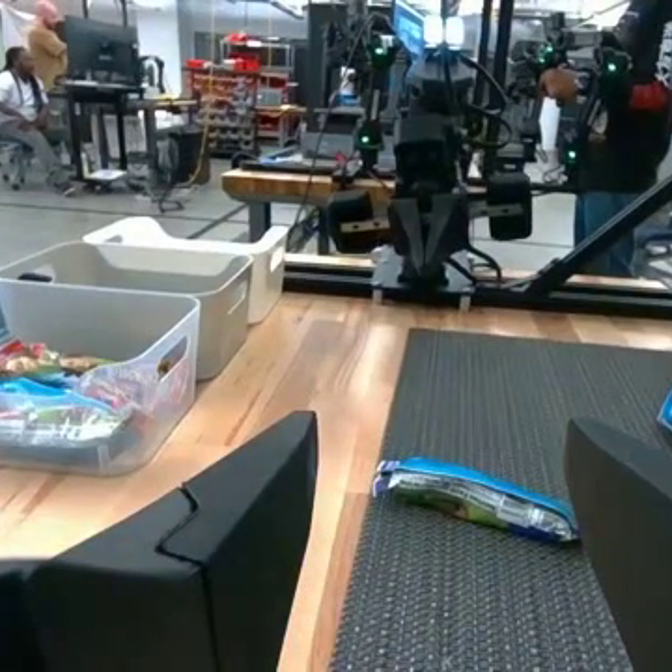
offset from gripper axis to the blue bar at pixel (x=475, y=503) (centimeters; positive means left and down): [-3.4, 16.1]
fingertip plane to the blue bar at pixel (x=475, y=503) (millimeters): 213
